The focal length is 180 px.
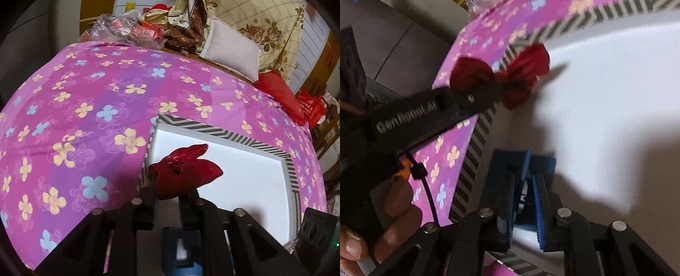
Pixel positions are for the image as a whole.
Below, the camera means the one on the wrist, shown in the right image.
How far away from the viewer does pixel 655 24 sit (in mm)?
103

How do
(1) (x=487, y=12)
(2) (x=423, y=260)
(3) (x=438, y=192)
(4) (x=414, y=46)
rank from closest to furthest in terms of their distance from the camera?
(2) (x=423, y=260), (3) (x=438, y=192), (1) (x=487, y=12), (4) (x=414, y=46)

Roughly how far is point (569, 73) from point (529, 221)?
14.6cm

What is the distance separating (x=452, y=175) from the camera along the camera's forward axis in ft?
0.885

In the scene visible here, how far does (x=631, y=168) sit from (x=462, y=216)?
0.160 meters

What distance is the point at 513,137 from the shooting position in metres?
0.192

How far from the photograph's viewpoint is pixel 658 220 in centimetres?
7.1

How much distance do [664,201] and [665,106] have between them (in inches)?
2.58

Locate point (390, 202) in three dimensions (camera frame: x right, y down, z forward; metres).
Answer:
(-0.076, 0.041, 0.089)

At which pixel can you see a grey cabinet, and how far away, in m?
(391, 40), 0.896 m

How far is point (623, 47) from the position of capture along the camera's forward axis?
12.9 cm

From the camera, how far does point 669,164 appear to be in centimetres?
7.8

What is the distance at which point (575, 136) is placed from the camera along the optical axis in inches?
5.50

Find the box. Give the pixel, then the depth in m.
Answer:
(646, 96), 0.103 m

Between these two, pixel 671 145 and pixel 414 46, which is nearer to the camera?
pixel 671 145

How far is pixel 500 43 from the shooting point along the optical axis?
0.348 meters

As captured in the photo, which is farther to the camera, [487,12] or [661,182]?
[487,12]

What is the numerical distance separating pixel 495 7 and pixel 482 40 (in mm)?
250

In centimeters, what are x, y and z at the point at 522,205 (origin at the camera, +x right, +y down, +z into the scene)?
(0.9, 4.9, 12.4)

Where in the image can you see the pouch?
(526, 72)
